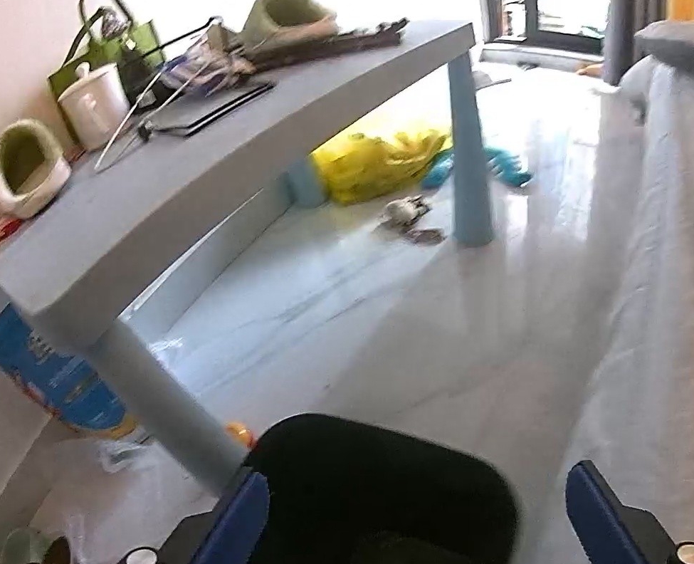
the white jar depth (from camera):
19.0 inches
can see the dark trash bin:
1
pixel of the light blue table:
(247, 154)
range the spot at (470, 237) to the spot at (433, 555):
24.5 inches
